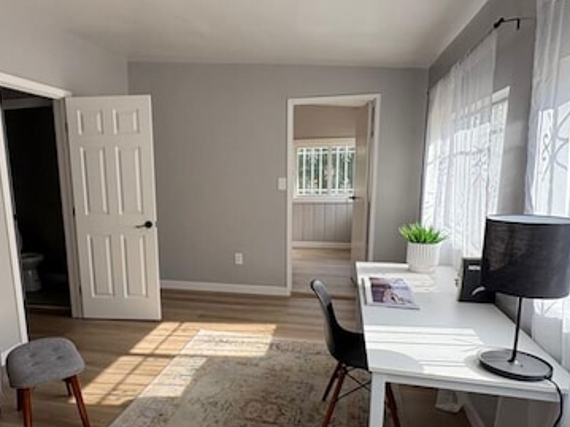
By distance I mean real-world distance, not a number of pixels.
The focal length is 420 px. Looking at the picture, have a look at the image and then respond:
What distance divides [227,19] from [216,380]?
268 centimetres

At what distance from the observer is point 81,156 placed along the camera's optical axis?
12.0 feet

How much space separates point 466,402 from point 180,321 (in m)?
2.44

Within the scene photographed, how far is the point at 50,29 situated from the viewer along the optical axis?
3329mm

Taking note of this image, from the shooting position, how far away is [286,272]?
4.80 metres

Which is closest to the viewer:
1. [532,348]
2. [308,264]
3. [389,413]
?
[532,348]

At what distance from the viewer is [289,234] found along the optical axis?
480cm

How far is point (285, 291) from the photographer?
4814 millimetres

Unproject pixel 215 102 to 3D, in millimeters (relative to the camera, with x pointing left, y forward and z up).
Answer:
(808, 4689, 1193)

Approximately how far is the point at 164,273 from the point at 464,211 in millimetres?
3400

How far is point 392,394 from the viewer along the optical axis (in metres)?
2.57

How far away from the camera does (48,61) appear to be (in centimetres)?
331

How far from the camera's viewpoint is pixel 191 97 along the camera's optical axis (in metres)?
4.70

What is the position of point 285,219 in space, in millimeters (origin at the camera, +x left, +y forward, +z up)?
(43, 4778, -95)

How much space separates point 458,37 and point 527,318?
7.64ft

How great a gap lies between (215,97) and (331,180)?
12.1 feet

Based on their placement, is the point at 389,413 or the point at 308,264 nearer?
the point at 389,413

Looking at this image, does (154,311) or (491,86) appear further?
(154,311)

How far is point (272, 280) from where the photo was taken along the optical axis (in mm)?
4825

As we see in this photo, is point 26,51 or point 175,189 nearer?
point 26,51

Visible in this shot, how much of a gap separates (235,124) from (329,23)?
1.64 meters

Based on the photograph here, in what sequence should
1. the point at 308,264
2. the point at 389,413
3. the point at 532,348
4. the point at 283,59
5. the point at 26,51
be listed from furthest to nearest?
the point at 308,264, the point at 283,59, the point at 26,51, the point at 389,413, the point at 532,348

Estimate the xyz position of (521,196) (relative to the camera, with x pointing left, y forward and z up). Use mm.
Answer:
(-1058, 2137, 62)
